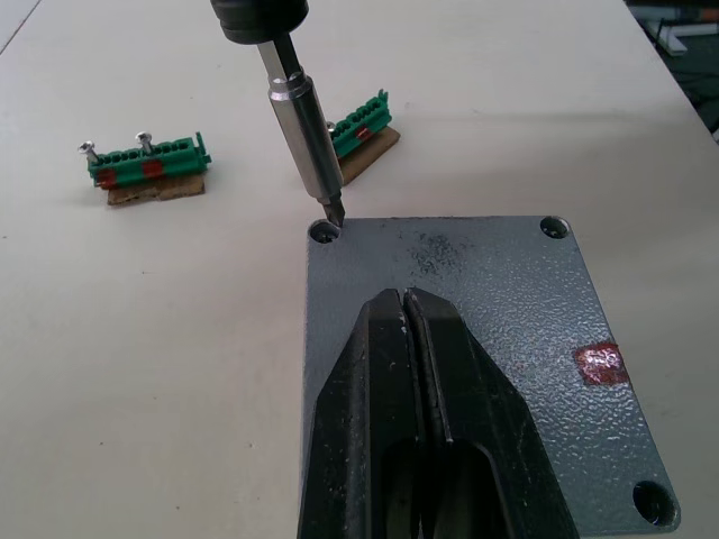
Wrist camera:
Out of pixel (256, 459) and the lid located at (494, 302), which one is the farther away?
Answer:
pixel (256, 459)
Which is closer to the camera if you compare pixel (535, 453) and pixel (134, 446)?
Answer:
pixel (535, 453)
Work out how far pixel (144, 438) is from the camera's viewpoint. Report lengths in cm. Roughly is fine. Number only.
Answer:
14
what is distance of pixel (106, 352) to the camera
Report lengths in cm. Roughly is fine. Number only.
Answer:
15
How far back from the lens is pixel (487, 198) (cm)? Roughly is fine. Number only.
Answer:
20
camera to pixel (205, 505) distance pls
Report lengths in cm. Roughly is fine. Number only.
Answer:
13
Let me check the distance from pixel (144, 438) to the lid located at (494, 302). Report lengths in cm. Roughly is fine. Number only.
Answer:
11
I'd like to know the distance between pixel (205, 505) and pixel (256, 459). Report lengths in cm. Roughly is fine. Number only.
Answer:
2
